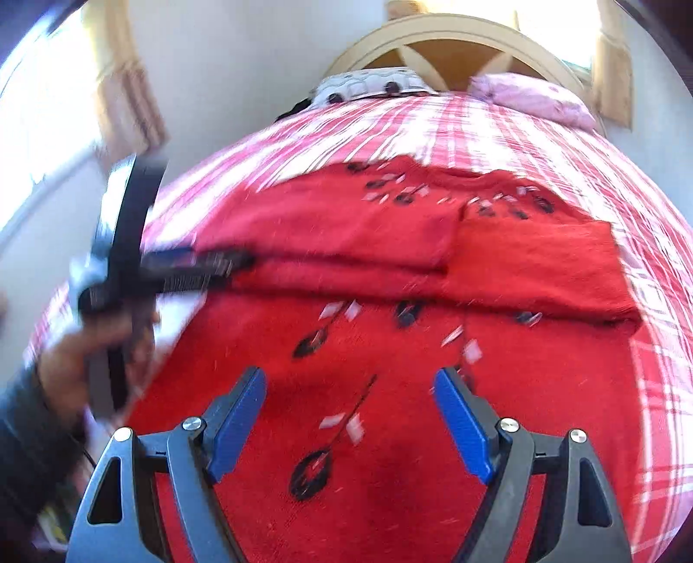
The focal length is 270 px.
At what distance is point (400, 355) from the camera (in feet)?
0.518

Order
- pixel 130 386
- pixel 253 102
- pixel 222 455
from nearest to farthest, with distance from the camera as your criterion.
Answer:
pixel 222 455 → pixel 130 386 → pixel 253 102

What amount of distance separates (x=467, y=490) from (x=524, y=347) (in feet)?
0.308

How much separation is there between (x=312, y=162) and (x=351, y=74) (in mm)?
1043

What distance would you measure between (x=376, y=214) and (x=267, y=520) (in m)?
0.259

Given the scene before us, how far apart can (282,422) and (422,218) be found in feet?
0.683

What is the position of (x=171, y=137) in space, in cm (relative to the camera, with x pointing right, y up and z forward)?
(-102.8, 93.3, 106.7)

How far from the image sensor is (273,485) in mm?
112

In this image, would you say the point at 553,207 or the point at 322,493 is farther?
the point at 553,207

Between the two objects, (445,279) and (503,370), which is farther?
(445,279)

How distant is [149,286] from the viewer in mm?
145

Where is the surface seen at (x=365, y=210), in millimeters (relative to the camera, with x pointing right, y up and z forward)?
(17, 88, 258)

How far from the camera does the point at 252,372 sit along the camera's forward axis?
10.0cm

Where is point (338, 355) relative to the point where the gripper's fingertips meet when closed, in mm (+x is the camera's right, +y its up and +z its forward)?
(-8, 0, 36)

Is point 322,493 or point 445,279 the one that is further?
point 445,279

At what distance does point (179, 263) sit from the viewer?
6.66 inches

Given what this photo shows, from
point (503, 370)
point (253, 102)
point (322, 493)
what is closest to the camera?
point (322, 493)

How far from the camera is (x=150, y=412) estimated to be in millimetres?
147

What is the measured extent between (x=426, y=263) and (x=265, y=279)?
0.434 ft

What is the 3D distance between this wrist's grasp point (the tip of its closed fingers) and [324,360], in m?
0.039

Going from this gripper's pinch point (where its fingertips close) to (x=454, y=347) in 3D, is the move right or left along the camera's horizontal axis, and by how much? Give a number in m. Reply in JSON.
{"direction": "right", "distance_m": 0.064}

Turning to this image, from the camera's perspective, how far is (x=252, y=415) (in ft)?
0.297

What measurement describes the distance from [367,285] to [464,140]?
1.518ft

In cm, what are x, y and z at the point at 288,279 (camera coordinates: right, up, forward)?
(-5.0, 1.5, 21.4)

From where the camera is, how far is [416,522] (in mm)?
89

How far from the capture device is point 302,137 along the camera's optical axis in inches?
24.62

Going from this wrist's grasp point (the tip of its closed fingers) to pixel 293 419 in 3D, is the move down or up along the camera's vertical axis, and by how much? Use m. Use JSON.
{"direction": "down", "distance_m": 0.033}
